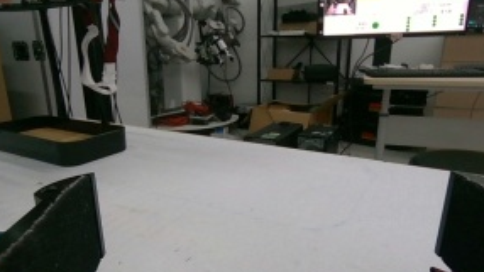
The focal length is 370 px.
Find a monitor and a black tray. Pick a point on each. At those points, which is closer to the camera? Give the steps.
Monitor: at (376, 2), depth: about 155.9 cm
Black tray: at (65, 142), depth: about 41.8 cm
Compare the depths: 41.8 < 155.9
Closer: black tray
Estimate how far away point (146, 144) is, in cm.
52.1
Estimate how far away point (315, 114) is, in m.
2.611
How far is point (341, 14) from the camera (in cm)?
161.5
